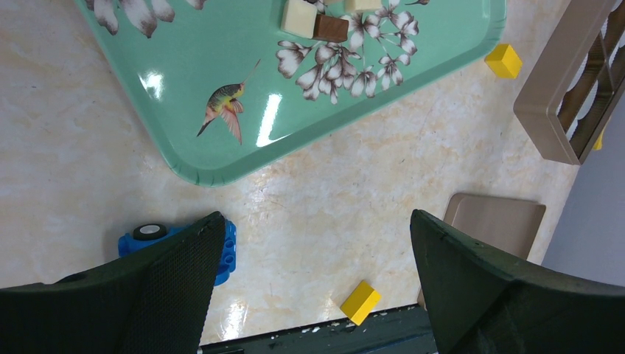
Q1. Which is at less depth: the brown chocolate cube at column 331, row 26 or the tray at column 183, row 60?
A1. tray

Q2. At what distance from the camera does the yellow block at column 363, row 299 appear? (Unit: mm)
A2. 423

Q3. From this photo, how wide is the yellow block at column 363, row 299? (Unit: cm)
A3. 3.3

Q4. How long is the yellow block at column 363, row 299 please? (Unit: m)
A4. 0.049

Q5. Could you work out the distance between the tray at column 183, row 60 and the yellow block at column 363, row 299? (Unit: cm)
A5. 35.0

